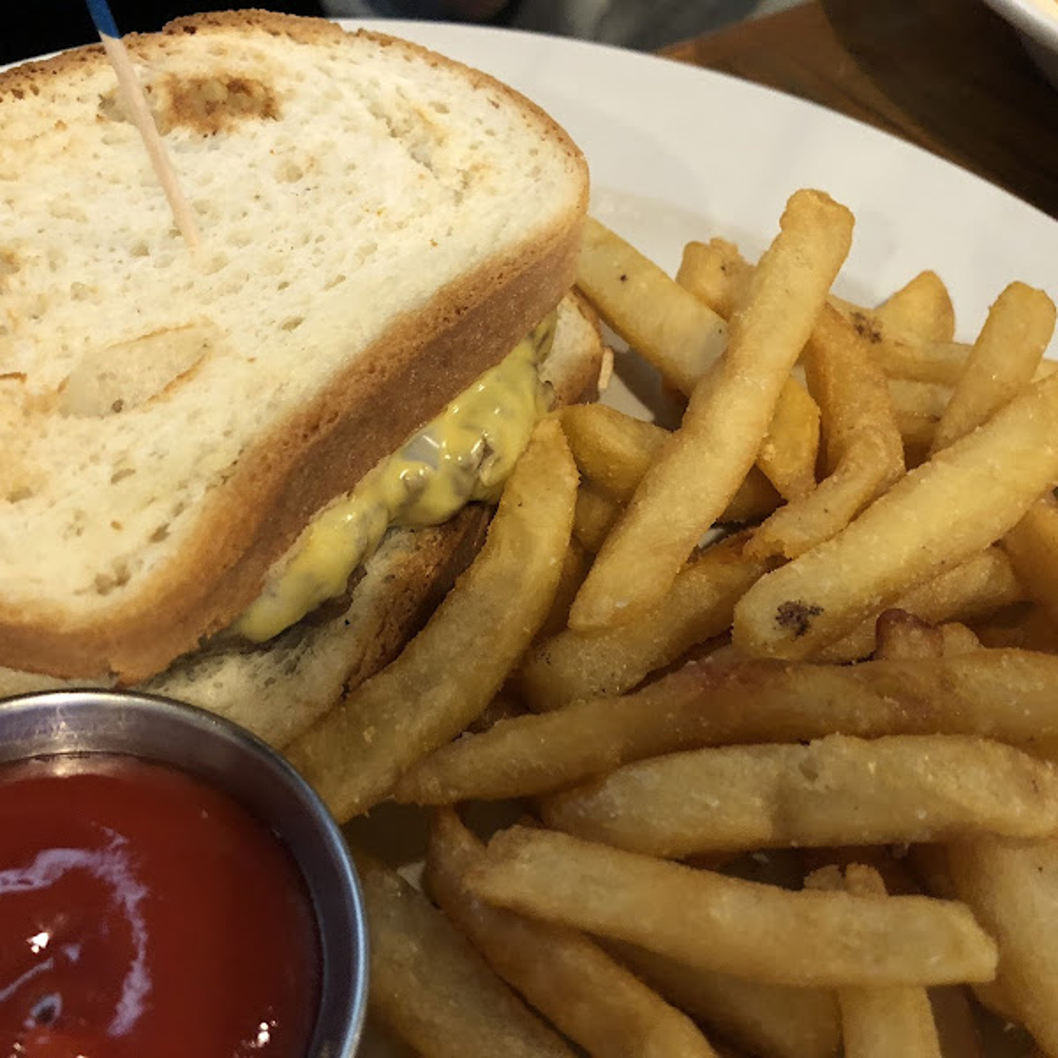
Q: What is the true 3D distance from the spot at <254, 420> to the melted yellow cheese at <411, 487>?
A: That's roughly 2.8 centimetres.
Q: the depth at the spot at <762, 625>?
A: Estimated at 24.2 centimetres.
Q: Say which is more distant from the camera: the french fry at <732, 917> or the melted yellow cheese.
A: The melted yellow cheese is the more distant one.
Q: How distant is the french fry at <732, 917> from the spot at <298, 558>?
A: Roughly 8.7 centimetres in a straight line.
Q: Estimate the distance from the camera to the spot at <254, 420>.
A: Maybe 26.0 centimetres.
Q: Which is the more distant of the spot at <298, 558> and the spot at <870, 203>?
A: Probably the spot at <870, 203>.
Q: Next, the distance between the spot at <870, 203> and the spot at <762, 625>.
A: I'd say 13.9 centimetres.
